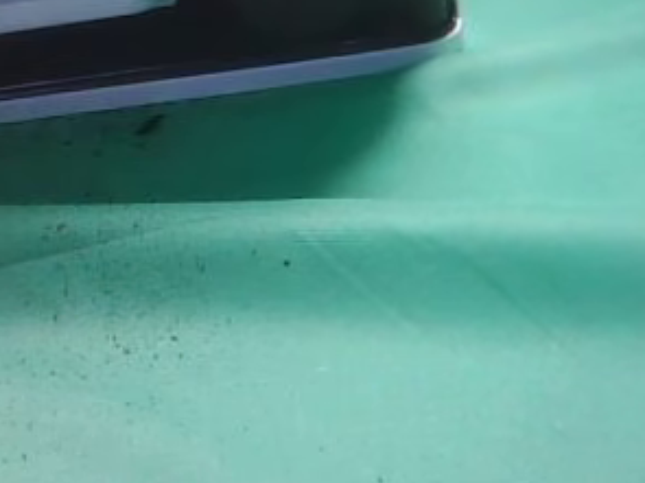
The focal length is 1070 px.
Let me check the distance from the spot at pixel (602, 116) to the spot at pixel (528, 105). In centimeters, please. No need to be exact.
3 centimeters
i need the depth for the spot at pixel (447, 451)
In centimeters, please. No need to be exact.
30 centimeters
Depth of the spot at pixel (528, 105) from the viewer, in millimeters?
435 millimeters
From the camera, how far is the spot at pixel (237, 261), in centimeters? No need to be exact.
38 centimeters
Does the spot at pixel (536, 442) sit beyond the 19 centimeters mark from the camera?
yes
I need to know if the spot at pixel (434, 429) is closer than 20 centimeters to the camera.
no
